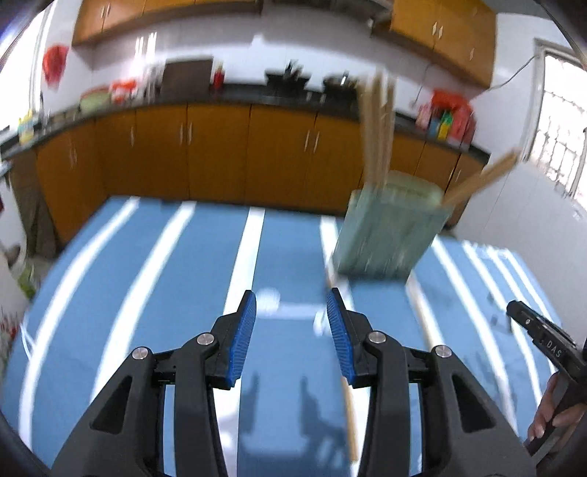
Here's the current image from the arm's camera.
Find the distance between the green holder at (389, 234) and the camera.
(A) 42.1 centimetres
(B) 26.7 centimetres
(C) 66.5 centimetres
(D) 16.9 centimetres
B
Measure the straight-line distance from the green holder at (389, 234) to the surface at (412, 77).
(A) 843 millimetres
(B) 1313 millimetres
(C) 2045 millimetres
C
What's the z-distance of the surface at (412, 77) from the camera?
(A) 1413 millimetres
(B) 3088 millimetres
A
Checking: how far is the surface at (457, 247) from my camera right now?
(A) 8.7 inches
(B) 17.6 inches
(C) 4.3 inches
B
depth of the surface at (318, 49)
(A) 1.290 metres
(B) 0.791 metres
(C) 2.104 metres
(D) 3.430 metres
A
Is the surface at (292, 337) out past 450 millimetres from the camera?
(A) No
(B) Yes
A
